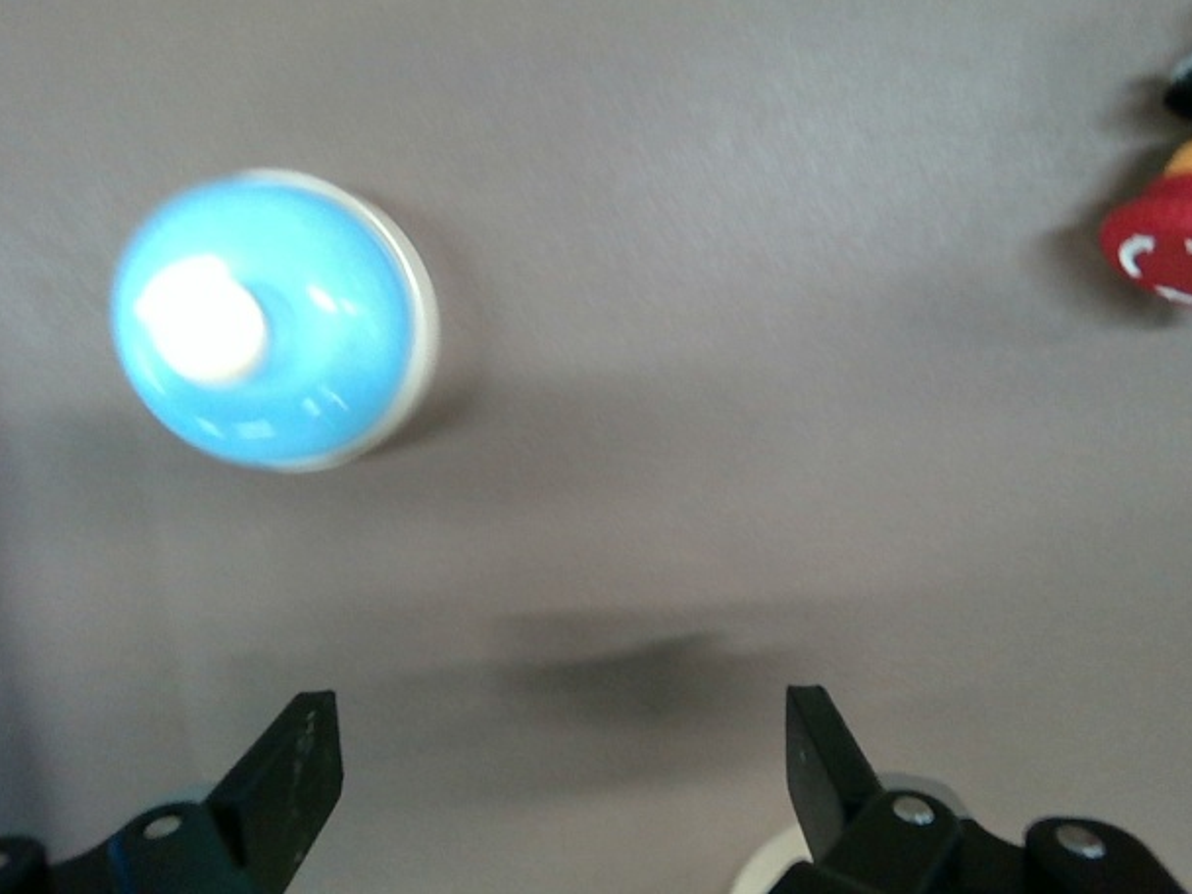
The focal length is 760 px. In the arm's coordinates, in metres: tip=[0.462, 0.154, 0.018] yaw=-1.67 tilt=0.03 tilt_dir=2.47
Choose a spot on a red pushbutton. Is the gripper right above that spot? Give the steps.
Red pushbutton: at (1171, 238)
Where the gripper would land: (569, 651)
Offset right in the picture ≈ 0.123 m
Offset up in the picture ≈ 0.096 m
Picture right, in the arm's axes = (cos(yaw), sin(yaw)) = (cos(-1.67), sin(-1.67)) = (-0.099, -0.995)
Picture up, in the arm's axes = (-sin(yaw), cos(yaw)) = (0.995, -0.099)
Move = offset right × picture right + offset up × picture up = 0.123 × (-0.099, -0.995) + 0.096 × (0.995, -0.099) = (0.083, -0.132) m
New position = tip + move = (0.462, 0.154) + (0.083, -0.132) = (0.545, 0.022) m
Length of the move = √(0.083² + (-0.132)²) = 0.156 m
Lined up (within 0.02 m)? 0.156 ≥ 0.02, so no
